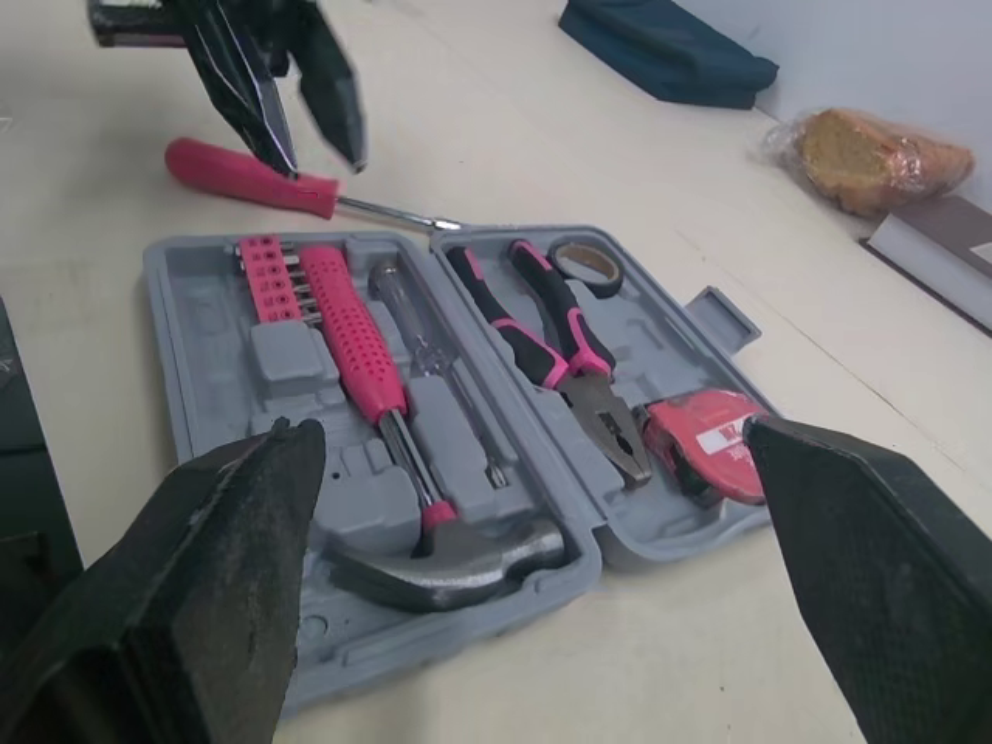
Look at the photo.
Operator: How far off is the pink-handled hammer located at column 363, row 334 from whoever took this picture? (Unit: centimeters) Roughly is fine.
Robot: 24 cm.
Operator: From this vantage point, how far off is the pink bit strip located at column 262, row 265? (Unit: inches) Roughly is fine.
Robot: 10 in.
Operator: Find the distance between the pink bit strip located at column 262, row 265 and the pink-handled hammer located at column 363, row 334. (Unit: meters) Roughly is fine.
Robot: 0.06 m.
